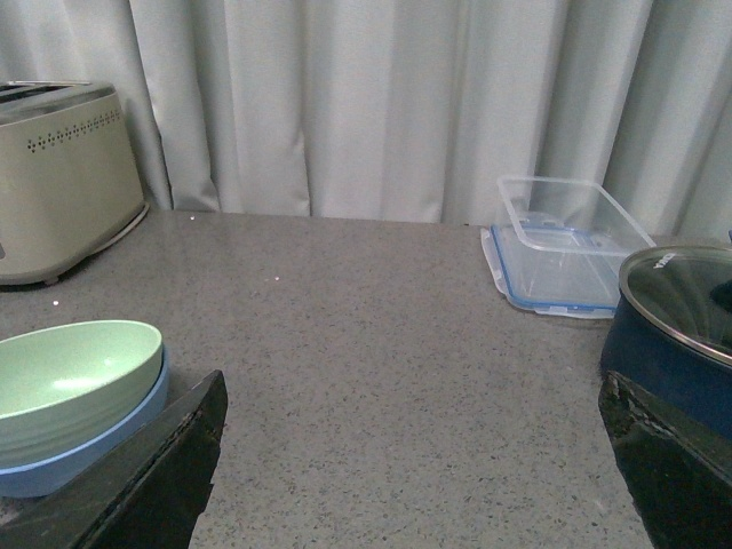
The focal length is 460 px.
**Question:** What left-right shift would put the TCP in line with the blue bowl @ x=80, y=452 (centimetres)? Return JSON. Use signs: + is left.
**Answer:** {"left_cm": 16.9}

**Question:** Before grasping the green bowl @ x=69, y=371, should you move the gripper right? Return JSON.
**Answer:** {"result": false}

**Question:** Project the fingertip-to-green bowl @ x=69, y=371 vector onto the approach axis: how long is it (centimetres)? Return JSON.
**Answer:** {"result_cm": 18.5}

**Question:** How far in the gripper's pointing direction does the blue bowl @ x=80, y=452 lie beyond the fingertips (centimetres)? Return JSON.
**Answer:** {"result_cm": 9.5}

